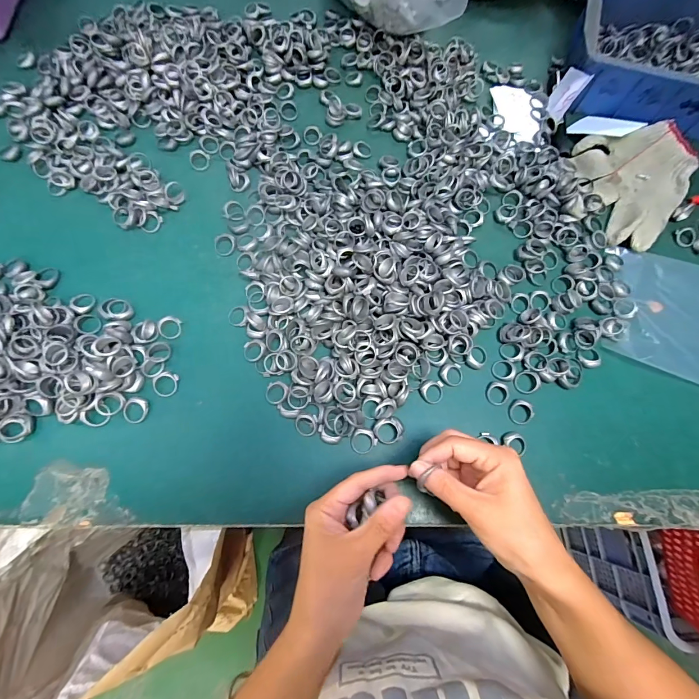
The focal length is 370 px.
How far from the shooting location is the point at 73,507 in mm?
328

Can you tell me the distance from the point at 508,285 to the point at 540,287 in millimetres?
38

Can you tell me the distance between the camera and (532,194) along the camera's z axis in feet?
1.464

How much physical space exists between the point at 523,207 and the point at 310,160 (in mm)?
260

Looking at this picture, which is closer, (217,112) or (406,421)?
(406,421)

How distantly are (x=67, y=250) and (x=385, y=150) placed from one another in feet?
1.249

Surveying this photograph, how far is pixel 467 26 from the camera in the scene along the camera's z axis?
563 mm

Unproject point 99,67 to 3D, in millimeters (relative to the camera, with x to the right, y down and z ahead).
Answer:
(-304, -343, 461)

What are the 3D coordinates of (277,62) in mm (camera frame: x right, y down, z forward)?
(-93, -373, 490)

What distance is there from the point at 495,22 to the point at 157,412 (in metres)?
0.722

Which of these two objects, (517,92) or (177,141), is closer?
(177,141)

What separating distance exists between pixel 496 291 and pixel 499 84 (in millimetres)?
323

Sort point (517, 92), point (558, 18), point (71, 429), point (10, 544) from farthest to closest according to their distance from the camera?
point (558, 18)
point (517, 92)
point (10, 544)
point (71, 429)

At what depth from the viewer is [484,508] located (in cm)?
25.3

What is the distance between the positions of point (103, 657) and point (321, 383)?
12.92 inches

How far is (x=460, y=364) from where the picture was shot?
37.6 centimetres

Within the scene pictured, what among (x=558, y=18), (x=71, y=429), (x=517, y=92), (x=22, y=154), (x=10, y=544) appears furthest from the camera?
(x=558, y=18)

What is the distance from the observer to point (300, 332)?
36.8 cm

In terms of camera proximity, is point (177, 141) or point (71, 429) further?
point (177, 141)

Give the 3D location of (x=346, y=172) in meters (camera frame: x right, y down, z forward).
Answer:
(-0.003, -0.209, 0.443)

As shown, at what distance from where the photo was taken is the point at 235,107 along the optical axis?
1.510 ft

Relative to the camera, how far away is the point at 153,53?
1.473 ft

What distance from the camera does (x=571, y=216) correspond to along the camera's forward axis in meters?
0.437
